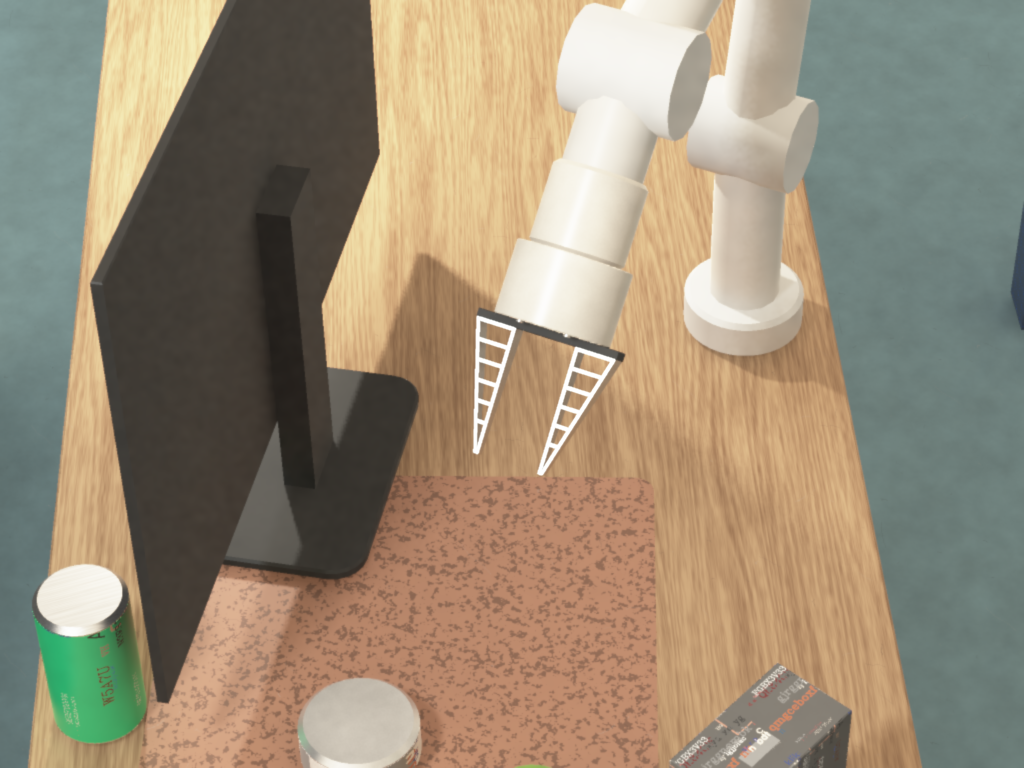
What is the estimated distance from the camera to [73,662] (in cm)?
185.1

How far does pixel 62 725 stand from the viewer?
1911 millimetres

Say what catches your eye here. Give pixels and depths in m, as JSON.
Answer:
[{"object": "can", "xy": [360, 726], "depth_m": 1.877}]

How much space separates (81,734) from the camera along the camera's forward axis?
190.5 centimetres

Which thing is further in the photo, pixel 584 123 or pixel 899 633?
pixel 899 633

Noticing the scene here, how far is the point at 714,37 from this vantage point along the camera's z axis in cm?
251.9

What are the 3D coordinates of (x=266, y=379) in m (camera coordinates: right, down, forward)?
(-0.180, -0.003, 1.996)

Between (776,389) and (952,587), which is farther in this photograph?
(952,587)

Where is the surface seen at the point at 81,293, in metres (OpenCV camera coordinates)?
(-0.359, -0.076, 2.269)

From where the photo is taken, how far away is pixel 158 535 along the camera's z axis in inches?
69.61

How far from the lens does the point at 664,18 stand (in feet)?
5.873

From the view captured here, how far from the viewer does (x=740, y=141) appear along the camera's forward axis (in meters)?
2.067

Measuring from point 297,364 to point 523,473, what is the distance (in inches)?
8.54

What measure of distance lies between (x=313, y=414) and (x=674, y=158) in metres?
0.503

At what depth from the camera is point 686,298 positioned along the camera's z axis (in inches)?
86.80

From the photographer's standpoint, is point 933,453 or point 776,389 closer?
point 776,389

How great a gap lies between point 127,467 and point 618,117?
0.391 meters

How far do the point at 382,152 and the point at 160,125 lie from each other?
0.673 ft
